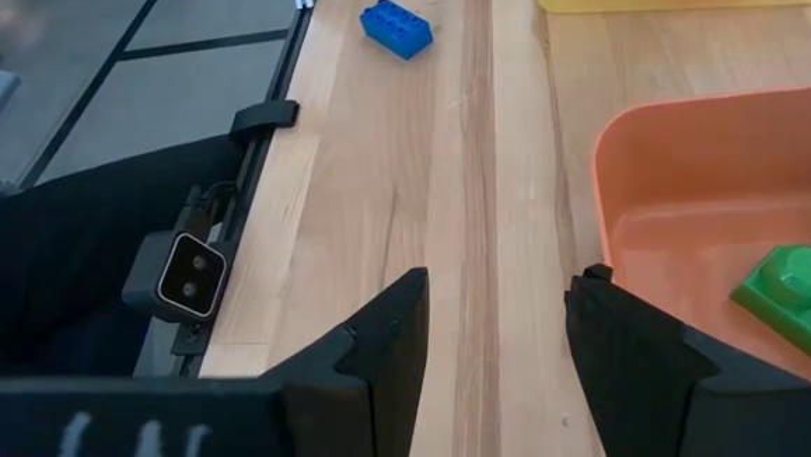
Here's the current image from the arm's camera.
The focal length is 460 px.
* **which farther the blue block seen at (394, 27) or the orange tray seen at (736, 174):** blue block
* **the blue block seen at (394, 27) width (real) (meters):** 0.04
